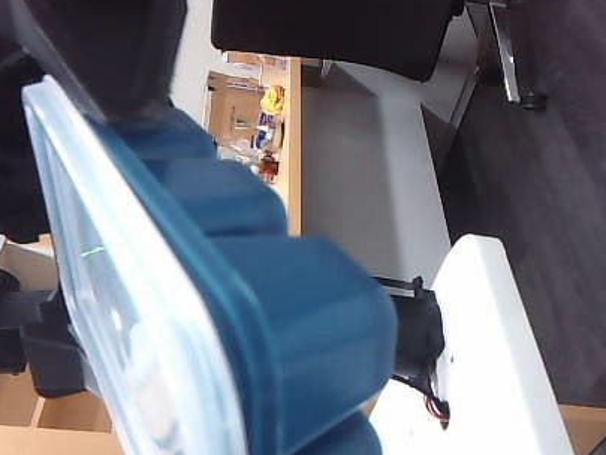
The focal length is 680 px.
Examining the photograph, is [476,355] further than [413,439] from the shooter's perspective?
No

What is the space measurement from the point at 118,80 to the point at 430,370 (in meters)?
0.386

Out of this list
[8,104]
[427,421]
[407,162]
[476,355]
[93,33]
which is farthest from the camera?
[407,162]

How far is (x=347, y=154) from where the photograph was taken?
2499mm

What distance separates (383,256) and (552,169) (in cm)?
56.3

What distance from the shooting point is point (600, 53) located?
1.765 metres

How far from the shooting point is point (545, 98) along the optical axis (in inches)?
79.78

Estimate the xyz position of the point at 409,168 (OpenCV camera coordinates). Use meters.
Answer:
(0.390, -0.217, 2.497)

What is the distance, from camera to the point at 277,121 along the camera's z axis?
2343 mm

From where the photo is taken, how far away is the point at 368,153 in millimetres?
2525

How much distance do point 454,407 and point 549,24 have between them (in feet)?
6.200

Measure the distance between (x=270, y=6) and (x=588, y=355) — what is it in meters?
1.205

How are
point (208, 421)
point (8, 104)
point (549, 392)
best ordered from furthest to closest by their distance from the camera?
point (549, 392)
point (8, 104)
point (208, 421)

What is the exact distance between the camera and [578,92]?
185.8 centimetres

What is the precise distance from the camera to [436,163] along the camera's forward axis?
9.750ft

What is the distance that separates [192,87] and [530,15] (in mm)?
1252

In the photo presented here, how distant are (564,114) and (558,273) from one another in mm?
447

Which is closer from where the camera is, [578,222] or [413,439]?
[413,439]

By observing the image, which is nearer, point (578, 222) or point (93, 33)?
point (93, 33)

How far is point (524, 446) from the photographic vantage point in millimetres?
356

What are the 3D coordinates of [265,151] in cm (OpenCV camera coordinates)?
(-12.6, -25.4, 229.2)

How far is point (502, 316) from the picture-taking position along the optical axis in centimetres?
41.9

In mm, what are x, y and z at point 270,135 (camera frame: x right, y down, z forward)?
(-112, -314, 2322)
